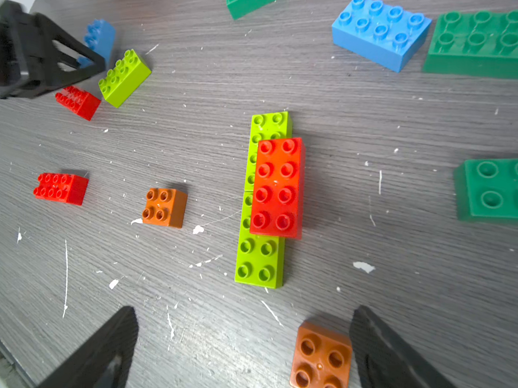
### To tow the orange-brown brick at (323, 348) over to the green brick at (483, 43), which way should the robot drag it, left or right?
right

### Of the green brick at (483, 43) and the blue brick at (376, 30), how many sit further right in the photo than the blue brick at (376, 30): one or none?
one

